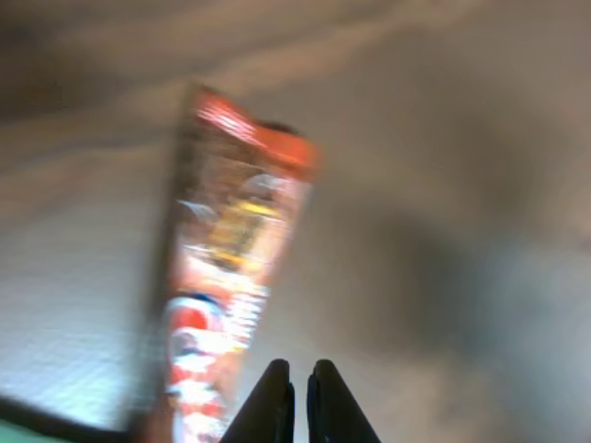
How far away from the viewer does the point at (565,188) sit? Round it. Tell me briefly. Depth: 13in.
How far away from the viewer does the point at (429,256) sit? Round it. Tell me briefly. Depth: 10in.
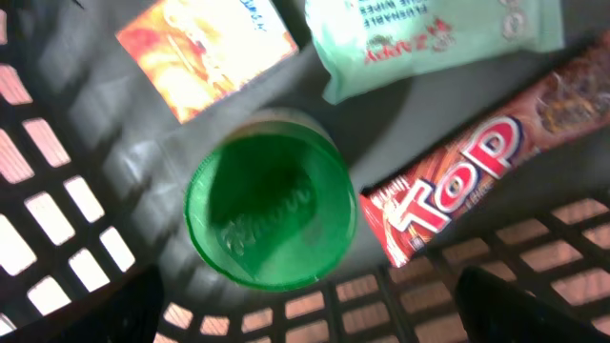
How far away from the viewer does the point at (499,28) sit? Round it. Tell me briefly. Depth: 6in.
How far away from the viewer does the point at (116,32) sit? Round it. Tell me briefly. Depth: 7in.
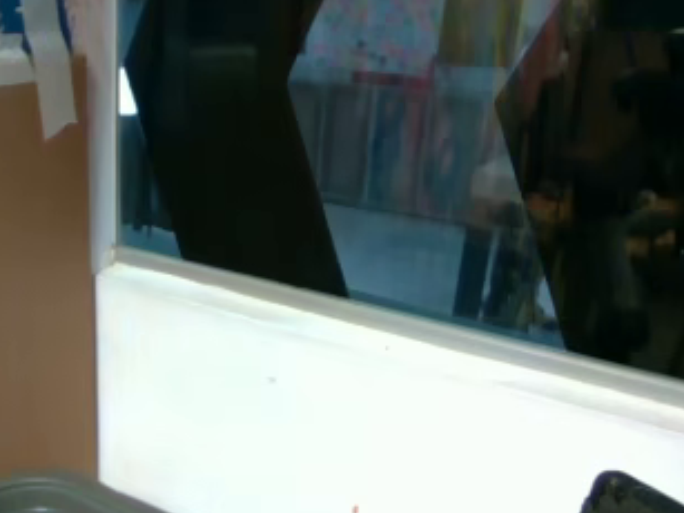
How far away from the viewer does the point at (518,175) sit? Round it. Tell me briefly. Depth: 26in.
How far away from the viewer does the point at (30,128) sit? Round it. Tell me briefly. Depth: 27in.
